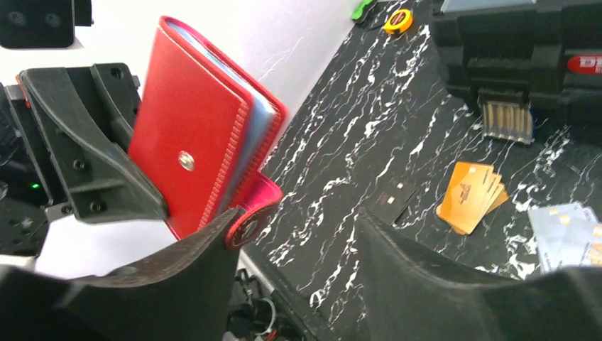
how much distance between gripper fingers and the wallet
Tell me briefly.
approx 5.9 cm
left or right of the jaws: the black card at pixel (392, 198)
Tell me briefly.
For the black card at pixel (392, 198), it's right.
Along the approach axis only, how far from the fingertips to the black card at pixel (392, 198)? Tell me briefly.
Looks like 23.2 cm.
